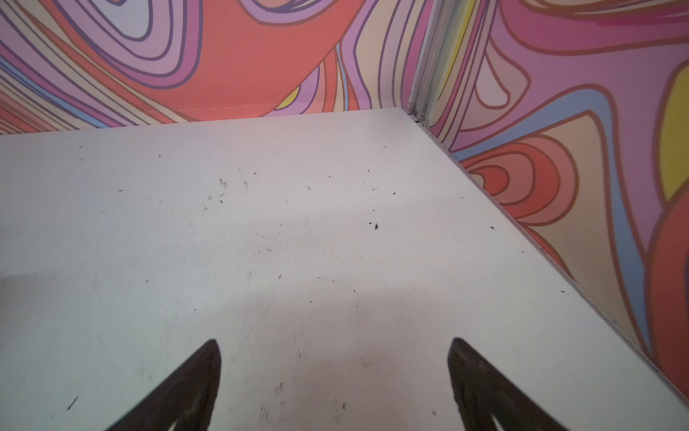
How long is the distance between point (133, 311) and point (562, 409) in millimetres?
294

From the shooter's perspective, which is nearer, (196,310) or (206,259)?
(196,310)

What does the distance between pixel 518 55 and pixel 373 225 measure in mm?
265

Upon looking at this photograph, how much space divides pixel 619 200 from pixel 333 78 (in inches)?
14.70

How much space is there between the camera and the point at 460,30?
0.355 metres

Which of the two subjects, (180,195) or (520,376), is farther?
(180,195)

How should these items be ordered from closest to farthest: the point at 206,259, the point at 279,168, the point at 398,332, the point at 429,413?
the point at 429,413
the point at 398,332
the point at 206,259
the point at 279,168

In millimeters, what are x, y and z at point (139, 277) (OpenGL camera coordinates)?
(-160, -49, -196)

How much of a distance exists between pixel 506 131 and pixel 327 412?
35.4 centimetres

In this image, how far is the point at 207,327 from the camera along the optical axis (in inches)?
6.77

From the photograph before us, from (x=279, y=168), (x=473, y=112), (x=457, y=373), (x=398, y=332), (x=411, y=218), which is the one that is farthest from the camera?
(x=473, y=112)

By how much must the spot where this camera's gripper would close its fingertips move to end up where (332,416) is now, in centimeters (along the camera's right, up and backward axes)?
(-0.1, -6.2, -4.7)

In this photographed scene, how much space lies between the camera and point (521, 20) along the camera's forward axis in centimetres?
27.9

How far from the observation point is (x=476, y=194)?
0.281 m

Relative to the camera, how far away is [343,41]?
36.6 cm

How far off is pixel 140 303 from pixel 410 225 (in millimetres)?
236

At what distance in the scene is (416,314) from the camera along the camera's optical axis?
0.184 m

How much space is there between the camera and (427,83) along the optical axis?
0.417 m

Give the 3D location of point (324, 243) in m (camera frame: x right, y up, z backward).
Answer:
(-0.011, -0.027, -0.224)

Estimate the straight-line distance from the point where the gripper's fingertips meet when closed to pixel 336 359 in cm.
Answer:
7.9

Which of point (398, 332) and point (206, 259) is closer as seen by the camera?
point (398, 332)

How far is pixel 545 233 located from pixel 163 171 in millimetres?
460

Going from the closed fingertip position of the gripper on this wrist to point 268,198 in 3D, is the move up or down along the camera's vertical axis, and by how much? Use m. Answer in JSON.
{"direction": "up", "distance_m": 0.064}

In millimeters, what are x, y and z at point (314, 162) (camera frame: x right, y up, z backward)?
(-29, 60, -310)

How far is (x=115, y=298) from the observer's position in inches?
7.20

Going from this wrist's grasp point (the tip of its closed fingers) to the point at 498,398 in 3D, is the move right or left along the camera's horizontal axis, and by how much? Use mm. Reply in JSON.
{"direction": "right", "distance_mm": 46}

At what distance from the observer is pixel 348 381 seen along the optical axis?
0.154 meters
